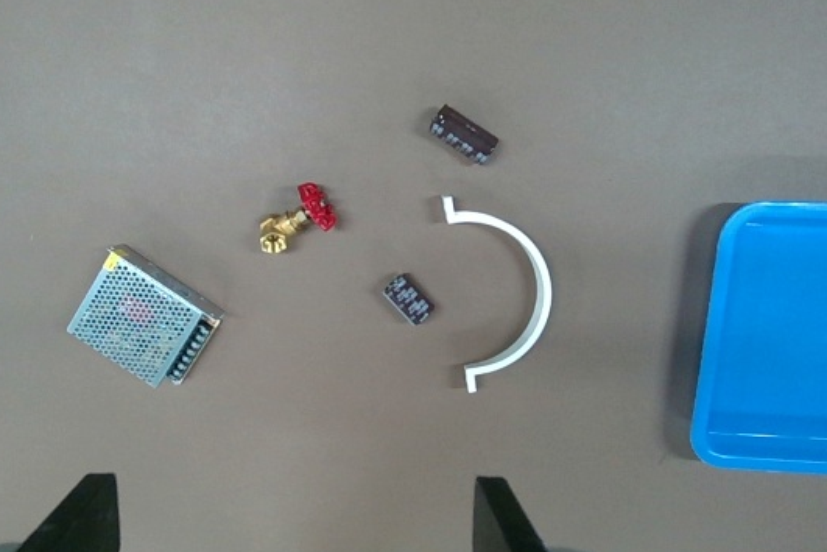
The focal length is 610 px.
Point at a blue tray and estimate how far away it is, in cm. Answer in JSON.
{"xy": [759, 418], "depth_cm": 61.4}
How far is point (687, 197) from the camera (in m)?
0.581
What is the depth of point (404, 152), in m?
0.593
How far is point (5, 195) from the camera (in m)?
0.630
